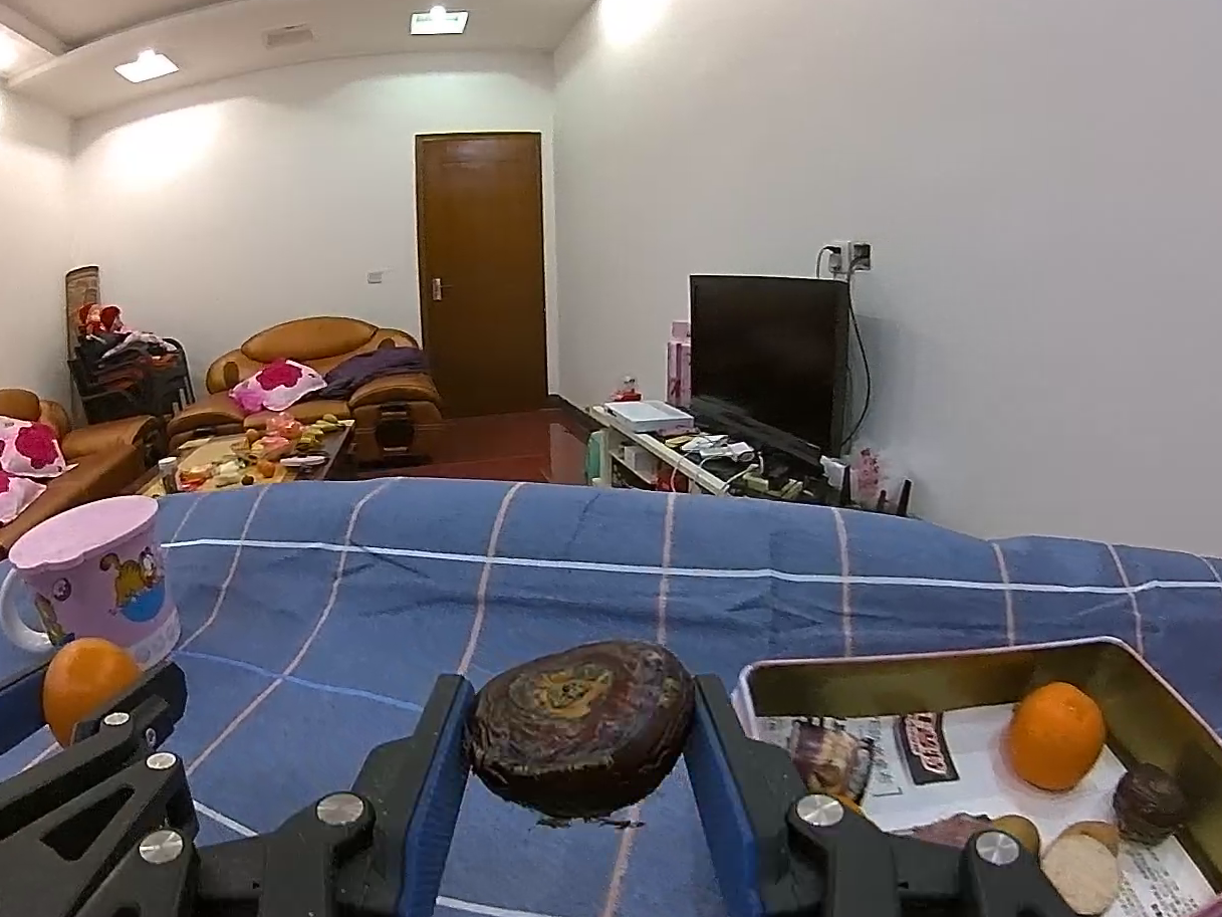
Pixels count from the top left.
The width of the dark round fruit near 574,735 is 3.7cm.
